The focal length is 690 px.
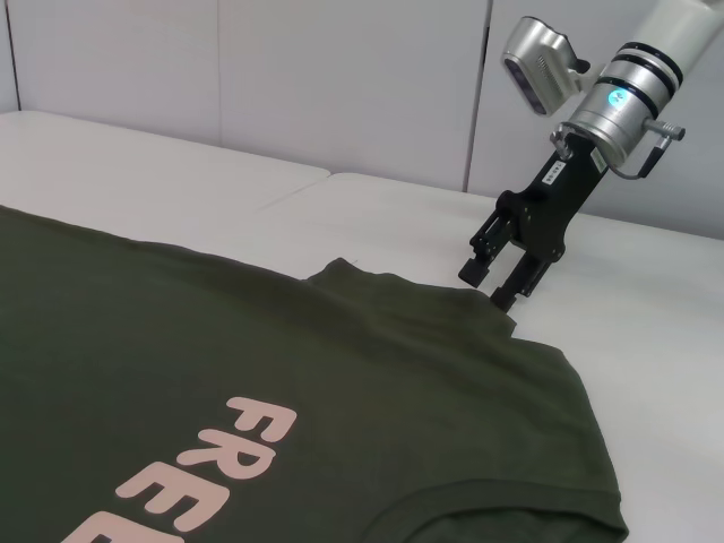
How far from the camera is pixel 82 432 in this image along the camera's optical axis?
1.299ft

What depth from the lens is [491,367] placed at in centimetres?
48.5

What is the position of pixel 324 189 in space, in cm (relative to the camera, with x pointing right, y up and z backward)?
(-3.8, 10.9, -86.8)

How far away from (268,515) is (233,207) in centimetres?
48.7

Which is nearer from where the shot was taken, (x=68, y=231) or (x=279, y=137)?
(x=68, y=231)

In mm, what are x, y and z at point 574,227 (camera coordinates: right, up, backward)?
(252, 55, -793)

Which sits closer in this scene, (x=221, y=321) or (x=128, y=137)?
(x=221, y=321)

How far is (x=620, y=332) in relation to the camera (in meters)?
0.559

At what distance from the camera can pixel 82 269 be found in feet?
1.955

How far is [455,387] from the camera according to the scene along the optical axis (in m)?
0.461

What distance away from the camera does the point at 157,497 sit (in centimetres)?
35.3

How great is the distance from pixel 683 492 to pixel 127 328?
0.378 meters

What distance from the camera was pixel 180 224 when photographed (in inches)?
28.39

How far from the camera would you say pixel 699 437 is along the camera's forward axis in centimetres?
43.2

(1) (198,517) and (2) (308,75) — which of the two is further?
(2) (308,75)

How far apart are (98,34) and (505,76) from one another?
601 mm

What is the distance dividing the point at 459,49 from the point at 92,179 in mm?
468
